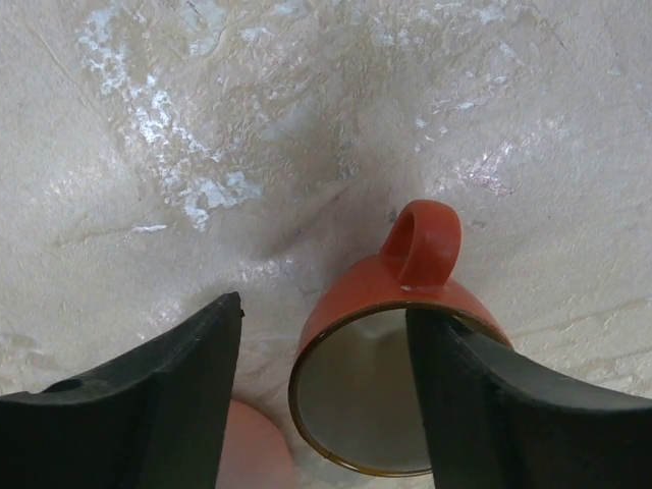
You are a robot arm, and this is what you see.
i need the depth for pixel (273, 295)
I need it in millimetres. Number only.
173
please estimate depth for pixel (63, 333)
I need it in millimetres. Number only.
183
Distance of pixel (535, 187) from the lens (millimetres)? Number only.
153
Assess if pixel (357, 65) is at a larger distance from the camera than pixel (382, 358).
nope
